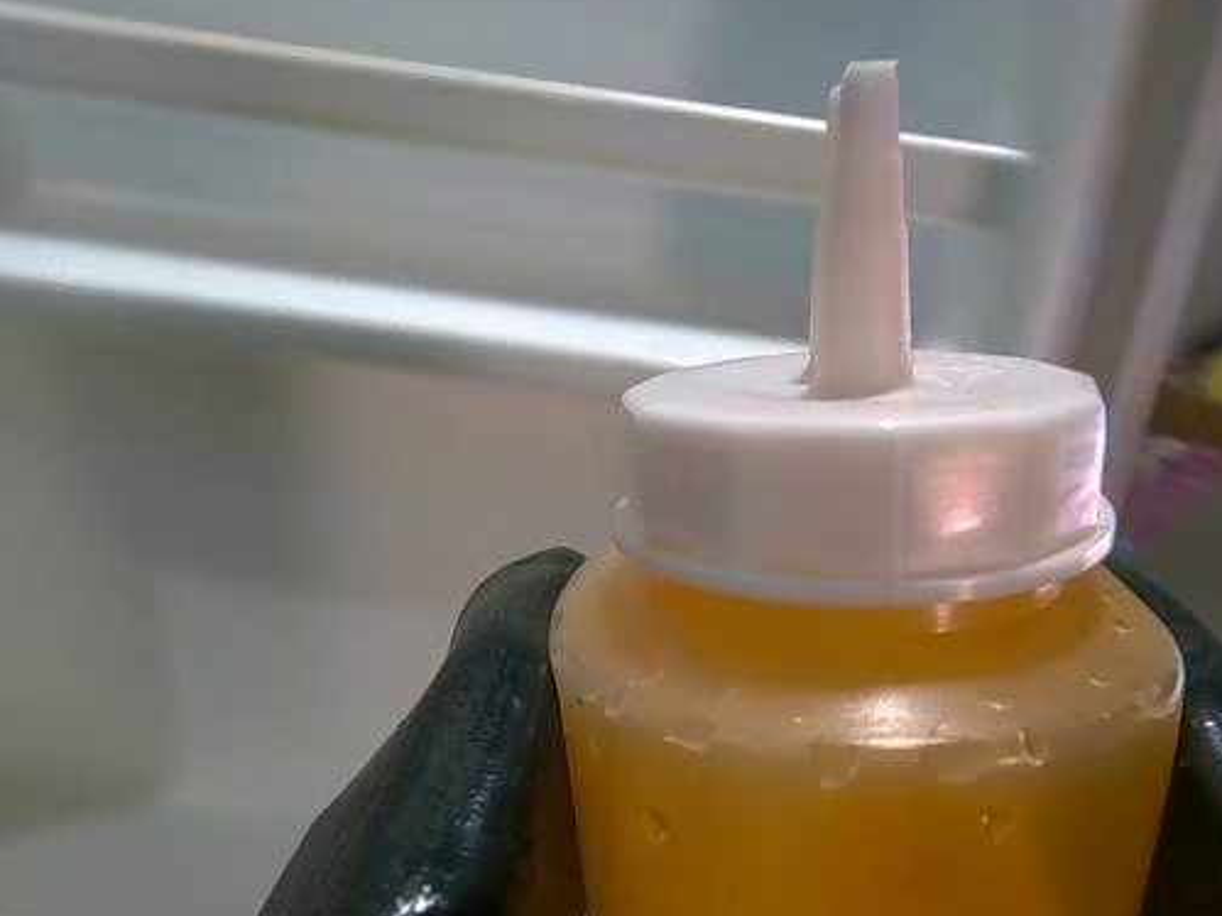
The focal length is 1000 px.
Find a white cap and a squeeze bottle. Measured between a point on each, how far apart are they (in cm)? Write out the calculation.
White cap: at (858, 471), depth ≈ 5.8 cm
Squeeze bottle: at (870, 706), depth ≈ 5.9 cm
Gap across the image ≈ 1.4 cm
Depth gap = 5.9 - 5.8 = 0.1 cm
Distance = sqrt(gap across the image^2 + depth gap^2) = sqrt(1.4^2 + 0.1^2) = 1.4 cm
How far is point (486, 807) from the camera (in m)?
0.060
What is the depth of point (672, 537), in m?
0.064
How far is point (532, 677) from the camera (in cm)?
6.9
